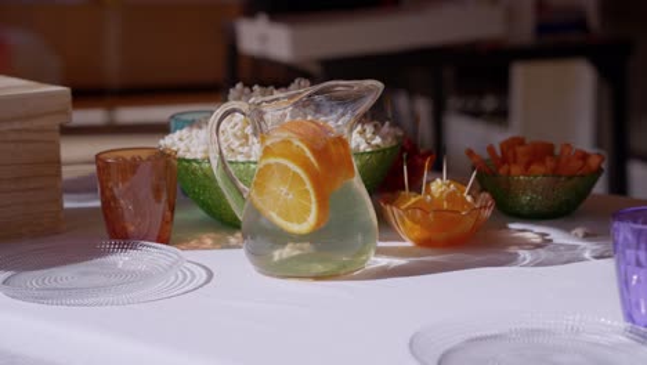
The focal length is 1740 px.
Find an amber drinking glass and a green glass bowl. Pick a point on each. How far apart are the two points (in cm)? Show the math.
Amber drinking glass: pixel (137, 192), depth ~ 193.7 cm
Green glass bowl: pixel (246, 170), depth ~ 197.8 cm
Difference in the image plane ~ 12.3 cm
Depth difference = 197.8 - 193.7 = 4.1 cm
Total distance = sqrt(difference in the image plane**2 + depth difference**2) = sqrt(12.3**2 + 4.1**2) = 13.0 cm
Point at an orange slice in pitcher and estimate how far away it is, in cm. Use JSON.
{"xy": [291, 194], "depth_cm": 180.3}
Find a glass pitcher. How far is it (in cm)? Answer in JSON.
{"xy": [302, 181], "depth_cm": 180.1}
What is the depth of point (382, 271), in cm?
186.1
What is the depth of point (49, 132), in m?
2.024
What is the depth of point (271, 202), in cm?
181.9
